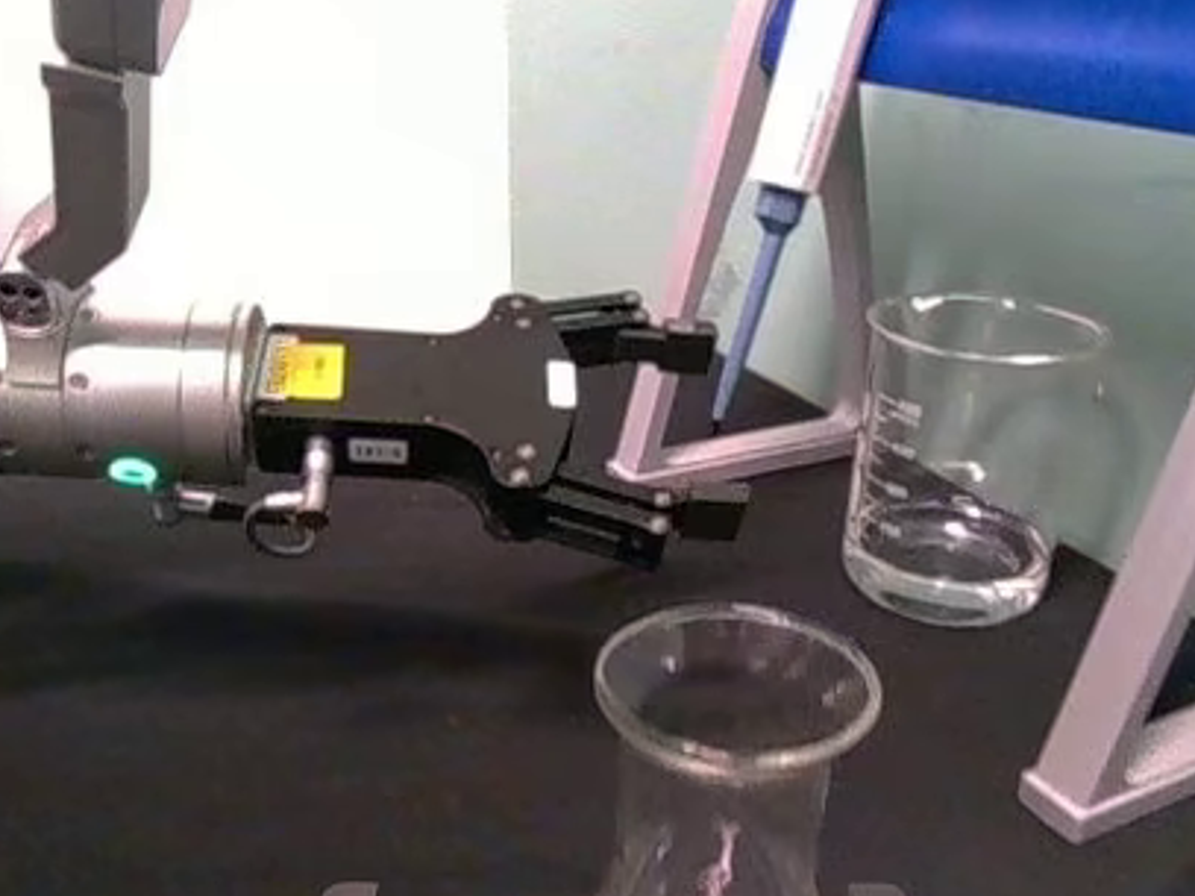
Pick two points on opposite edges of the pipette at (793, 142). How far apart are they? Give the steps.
True span ≈ 2.8 cm
Opposite edges: (759, 135), (828, 151)
Span in the image = sqrt((828 - 759)^2 + (151 - 135)^2) = 71 px
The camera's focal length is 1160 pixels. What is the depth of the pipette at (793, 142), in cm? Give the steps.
Depth = focal length * true span / span in the image = 1160 * 2.8 / 71 = 45.7 cm
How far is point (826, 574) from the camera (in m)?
0.515
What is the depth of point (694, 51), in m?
0.756
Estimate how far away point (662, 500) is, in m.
0.335
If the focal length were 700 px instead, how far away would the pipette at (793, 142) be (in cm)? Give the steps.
Depth = focal length * true span / span in the image = 700 * 2.8 / 71 = 27.6 cm
